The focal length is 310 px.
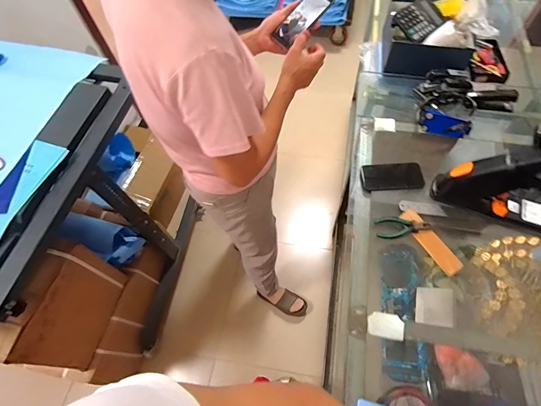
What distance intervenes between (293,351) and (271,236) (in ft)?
2.128

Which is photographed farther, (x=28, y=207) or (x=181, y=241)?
(x=181, y=241)

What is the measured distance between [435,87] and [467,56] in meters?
0.149

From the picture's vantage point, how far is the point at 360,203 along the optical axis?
2.679 feet

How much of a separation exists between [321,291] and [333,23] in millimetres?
1972

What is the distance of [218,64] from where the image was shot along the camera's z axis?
48.8 centimetres

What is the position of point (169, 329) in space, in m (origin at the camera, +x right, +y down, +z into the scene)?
(-0.538, 0.684, 1.712)

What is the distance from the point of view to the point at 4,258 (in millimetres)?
777

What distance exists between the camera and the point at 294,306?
1501mm

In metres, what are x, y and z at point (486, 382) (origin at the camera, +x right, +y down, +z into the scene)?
(0.895, 0.742, 1.217)

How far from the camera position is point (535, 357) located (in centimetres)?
120.8

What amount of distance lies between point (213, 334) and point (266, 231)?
824mm

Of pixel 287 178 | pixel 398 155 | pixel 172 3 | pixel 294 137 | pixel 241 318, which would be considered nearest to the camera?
pixel 172 3

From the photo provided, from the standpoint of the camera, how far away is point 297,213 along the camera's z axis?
1883 millimetres

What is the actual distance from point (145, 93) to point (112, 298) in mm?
902

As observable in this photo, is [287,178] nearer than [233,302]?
No

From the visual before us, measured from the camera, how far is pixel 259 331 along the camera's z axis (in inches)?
59.32

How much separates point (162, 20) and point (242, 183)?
33.9cm

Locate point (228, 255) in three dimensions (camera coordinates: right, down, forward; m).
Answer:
(-0.220, 0.284, 1.702)

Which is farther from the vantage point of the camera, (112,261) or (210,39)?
(112,261)

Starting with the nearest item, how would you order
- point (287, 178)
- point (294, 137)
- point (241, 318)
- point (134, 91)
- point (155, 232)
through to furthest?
point (134, 91) < point (155, 232) < point (241, 318) < point (287, 178) < point (294, 137)

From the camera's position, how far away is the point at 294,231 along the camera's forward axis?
73.50 inches

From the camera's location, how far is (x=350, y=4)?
7.629ft
